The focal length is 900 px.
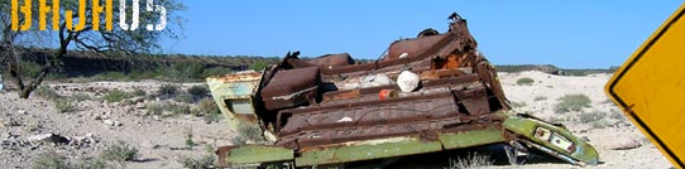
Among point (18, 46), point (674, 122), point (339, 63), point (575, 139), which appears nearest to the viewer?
point (674, 122)

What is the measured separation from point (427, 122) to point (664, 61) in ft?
21.9

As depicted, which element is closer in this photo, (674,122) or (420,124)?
(674,122)

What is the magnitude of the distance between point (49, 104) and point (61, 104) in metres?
1.66

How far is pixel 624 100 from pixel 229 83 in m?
9.07

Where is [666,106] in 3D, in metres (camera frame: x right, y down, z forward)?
(1.16, 0.08, 3.18)

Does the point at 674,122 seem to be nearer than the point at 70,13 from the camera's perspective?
Yes

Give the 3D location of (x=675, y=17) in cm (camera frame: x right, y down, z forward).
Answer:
(118, -24, 314)

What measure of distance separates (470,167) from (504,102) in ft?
3.76

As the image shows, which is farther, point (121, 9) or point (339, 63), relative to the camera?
point (121, 9)

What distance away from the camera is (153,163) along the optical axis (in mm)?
11219

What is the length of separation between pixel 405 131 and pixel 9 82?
22.1 m

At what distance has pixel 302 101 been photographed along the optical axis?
35.6 ft

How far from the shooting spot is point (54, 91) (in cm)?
2473

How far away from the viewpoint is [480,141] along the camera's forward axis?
923 centimetres

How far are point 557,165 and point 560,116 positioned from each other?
10496mm

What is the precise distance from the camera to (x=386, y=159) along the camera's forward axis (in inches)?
382

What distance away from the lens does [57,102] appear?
17932 millimetres

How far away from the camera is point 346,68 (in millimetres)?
12052

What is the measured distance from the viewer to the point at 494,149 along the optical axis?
38.8 feet

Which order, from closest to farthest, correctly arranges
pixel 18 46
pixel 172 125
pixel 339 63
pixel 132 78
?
pixel 339 63, pixel 172 125, pixel 18 46, pixel 132 78

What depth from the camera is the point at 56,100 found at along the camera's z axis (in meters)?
19.6

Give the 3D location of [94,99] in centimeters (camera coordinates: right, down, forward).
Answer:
(-613, 36, 2249)
